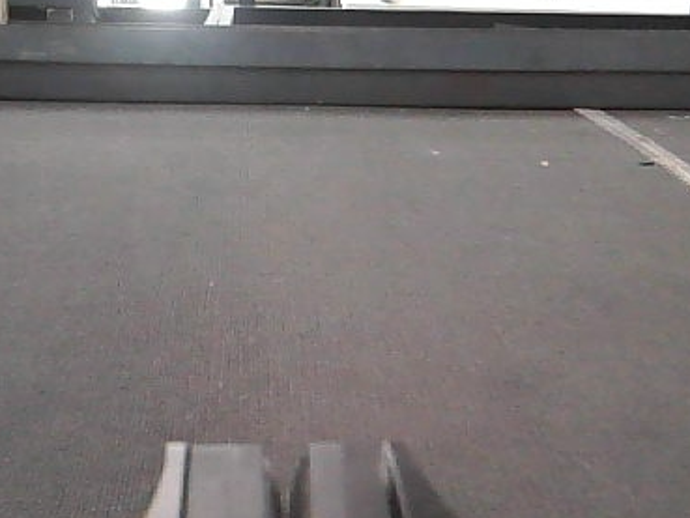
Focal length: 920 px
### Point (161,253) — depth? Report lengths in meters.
0.581

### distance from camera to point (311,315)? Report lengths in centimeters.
50.6

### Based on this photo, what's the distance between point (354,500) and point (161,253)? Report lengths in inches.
19.5

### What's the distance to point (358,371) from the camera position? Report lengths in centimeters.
45.2

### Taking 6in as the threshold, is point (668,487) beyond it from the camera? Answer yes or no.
Yes

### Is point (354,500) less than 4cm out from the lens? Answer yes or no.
No

